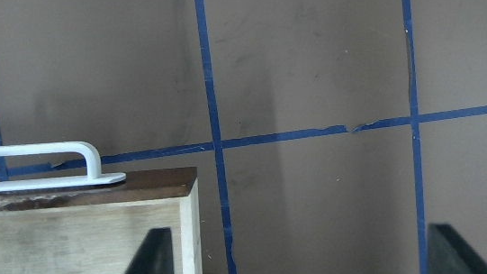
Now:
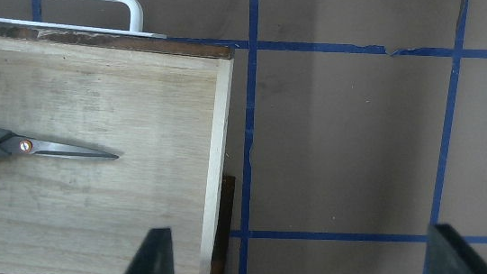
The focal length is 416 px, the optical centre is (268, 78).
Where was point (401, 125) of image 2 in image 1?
[374, 197]
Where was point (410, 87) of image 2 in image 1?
[376, 160]
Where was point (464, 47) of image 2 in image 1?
[420, 113]
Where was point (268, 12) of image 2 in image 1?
[227, 111]
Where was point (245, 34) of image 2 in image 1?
[208, 136]
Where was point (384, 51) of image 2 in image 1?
[345, 130]
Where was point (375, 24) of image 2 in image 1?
[332, 106]
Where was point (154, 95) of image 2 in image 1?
[122, 229]
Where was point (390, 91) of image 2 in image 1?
[357, 166]
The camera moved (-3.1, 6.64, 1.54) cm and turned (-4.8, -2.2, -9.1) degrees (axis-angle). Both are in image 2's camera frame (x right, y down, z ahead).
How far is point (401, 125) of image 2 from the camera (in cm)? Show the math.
Same point in image 1: (374, 197)
Lens distortion: small
Without the rotation = (374, 197) rotated by (4.8, 2.2, 9.1) degrees = (371, 177)
Disparity in y = 177 - 125 = 52 px
Pixels from centre = 177 - 78 = 99 px
Depth = (focal length · move down - pixels from centre · move ahead) / disparity = (416 · 6.64 - 99 · 1.54) / 52 = (2762.24 - 152.46) / 52 = 2609.78 / 52 = 50.2 cm
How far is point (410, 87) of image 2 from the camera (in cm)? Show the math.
Same point in image 1: (376, 160)
Lens distortion: small
Without the rotation = (376, 160) rotated by (4.8, 2.2, 9.1) degrees = (380, 142)
Disparity in y = 142 - 87 = 55 px
Pixels from centre = 142 - 78 = 64 px
Depth = (focal length · move down - pixels from centre · move ahead) / disparity = (416 · 6.64 - 64 · 1.54) / 55 = (2762.24 - 98.56) / 55 = 2663.68 / 55 = 48.4 cm
